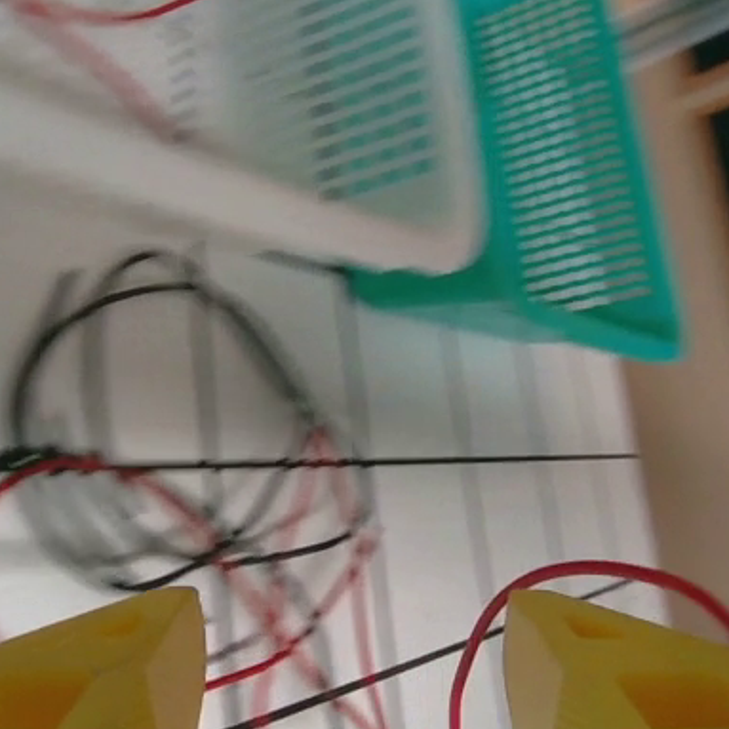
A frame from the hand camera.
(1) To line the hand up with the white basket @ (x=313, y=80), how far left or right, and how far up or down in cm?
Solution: I'd say 1.6 centimeters left and 3.0 centimeters up.
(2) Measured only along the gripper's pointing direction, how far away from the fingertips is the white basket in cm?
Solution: 29.2 centimeters.
